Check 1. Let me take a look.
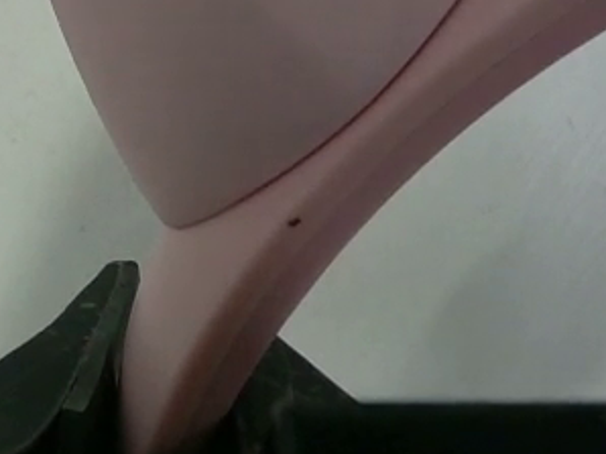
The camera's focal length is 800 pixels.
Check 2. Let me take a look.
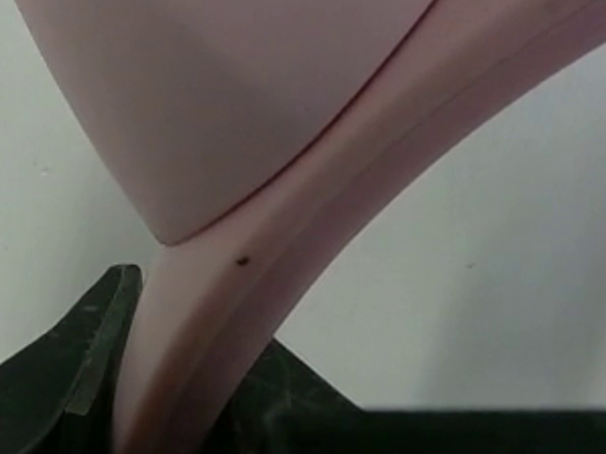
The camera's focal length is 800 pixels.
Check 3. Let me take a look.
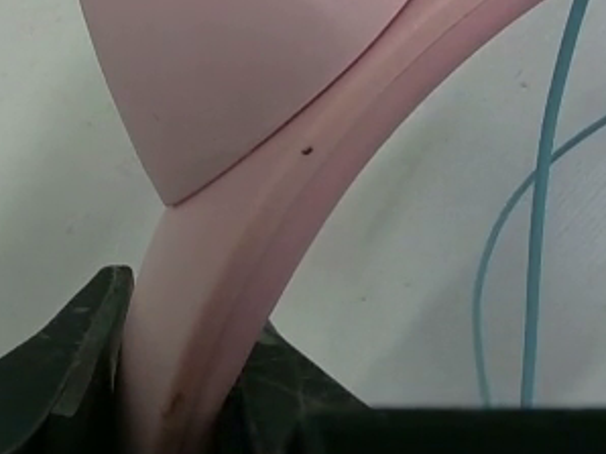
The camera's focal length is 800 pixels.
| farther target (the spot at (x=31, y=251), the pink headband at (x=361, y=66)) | spot at (x=31, y=251) |
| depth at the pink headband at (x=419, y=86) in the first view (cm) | 6.8 |
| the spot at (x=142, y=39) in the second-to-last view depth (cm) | 8.0 |
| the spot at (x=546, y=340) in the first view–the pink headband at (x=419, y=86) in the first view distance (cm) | 33.8 |
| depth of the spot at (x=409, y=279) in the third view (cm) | 35.6 |
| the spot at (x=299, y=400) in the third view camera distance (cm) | 8.5 |
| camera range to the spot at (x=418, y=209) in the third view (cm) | 35.0 |
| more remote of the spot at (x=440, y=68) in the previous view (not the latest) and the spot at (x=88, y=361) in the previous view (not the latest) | spot at (x=88, y=361) in the previous view (not the latest) |
